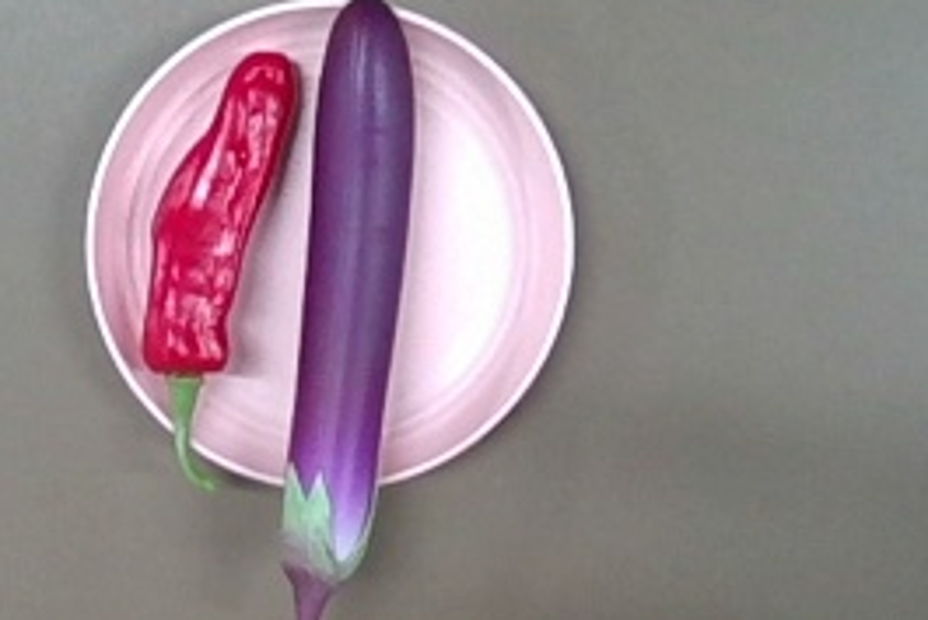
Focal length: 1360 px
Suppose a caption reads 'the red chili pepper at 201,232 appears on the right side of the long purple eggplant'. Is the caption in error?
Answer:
yes
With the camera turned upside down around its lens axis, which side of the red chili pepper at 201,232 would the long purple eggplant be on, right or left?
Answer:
left
